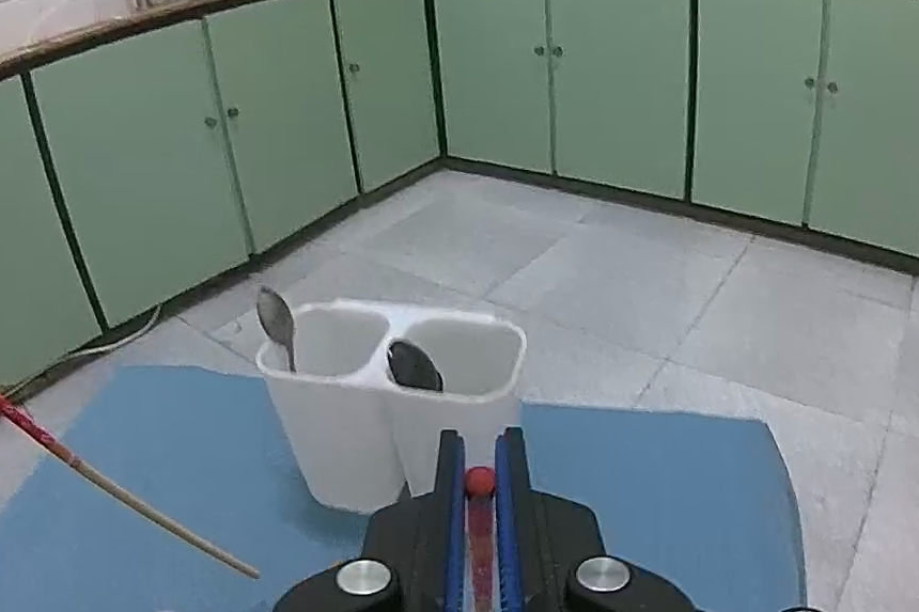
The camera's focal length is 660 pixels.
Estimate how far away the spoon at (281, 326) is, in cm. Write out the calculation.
Physical size ≈ 4.7 cm
Edge pixels: (261, 286), (294, 353)
Size in the image = sqrt((294 - 261)^2 + (353 - 286)^2) = 75 px
Distance = focal length * physical size / size in the image = 660 * 4.7 / 75 = 41.4 cm
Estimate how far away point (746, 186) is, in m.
1.756
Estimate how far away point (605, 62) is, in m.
1.858
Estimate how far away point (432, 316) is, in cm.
39.8
